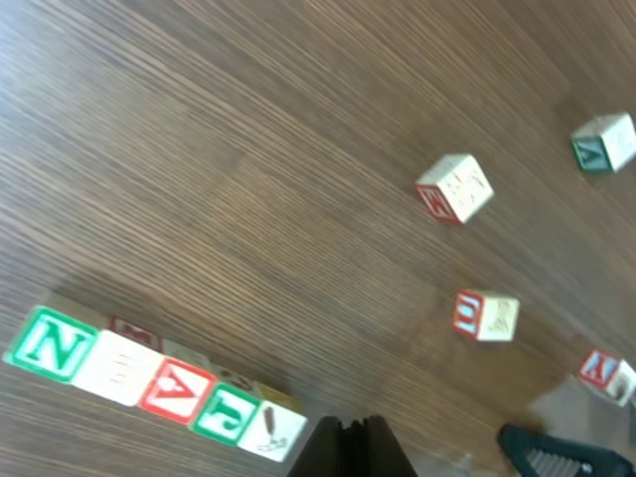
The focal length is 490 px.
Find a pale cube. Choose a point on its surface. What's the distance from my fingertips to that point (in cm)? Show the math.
Where the fingertips would meet: at (350, 441), depth ≈ 9.5 cm
Pale cube: at (455, 191), depth ≈ 29.2 cm
Ahead = object depth − fingertip depth = 29.2 − 9.5 = 19.7 cm
Right of the fingertips ≈ 6.1 cm
Down from the fingertips ≈ -8.1 cm
Straight-line distance = √(ahead² + right² + down²) = √(19.7² + 6.1² + (-8.1)²) = 22.2 cm
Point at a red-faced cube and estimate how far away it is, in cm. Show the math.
Position in the image: (484, 310)
Edges: (454, 311), (516, 321)
Span in pixels = √((516 − 454)² + (321 − 311)²) = 63 px
Real span ≈ 4.2 cm
Distance from the camera = focal length × real span ÷ span in pixels = 490 × 4.2 ÷ 63 = 32.7 cm
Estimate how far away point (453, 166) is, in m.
0.296
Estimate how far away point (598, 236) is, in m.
0.392
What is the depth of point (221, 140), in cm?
26.3
